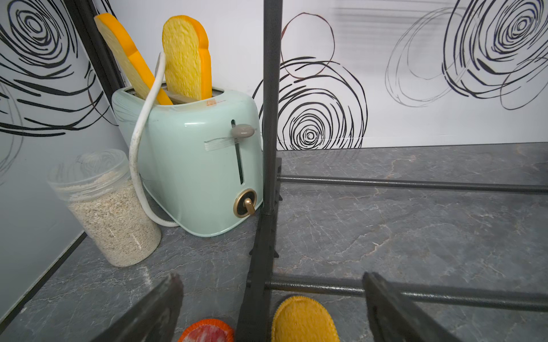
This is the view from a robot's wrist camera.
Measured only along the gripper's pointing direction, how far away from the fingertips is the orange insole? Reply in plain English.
42 mm from the fingertips.
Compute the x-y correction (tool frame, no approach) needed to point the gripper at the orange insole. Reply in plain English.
It needs 31 mm to the right and 115 mm down.
